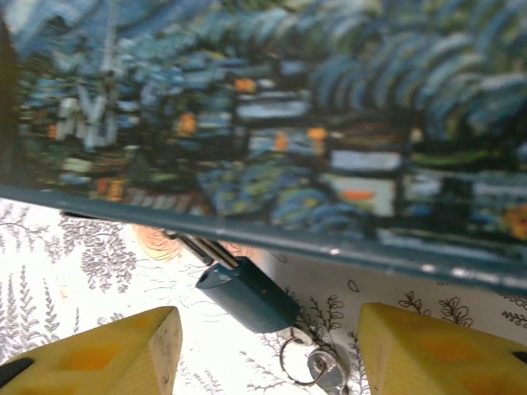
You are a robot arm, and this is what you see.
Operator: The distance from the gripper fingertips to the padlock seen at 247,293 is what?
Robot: 11 mm
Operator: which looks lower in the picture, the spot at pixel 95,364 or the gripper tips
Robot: the spot at pixel 95,364
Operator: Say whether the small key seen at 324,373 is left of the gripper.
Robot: no
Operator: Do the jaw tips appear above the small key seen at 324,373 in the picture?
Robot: yes
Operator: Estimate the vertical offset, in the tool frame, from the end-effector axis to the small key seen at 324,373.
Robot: down: 26 mm
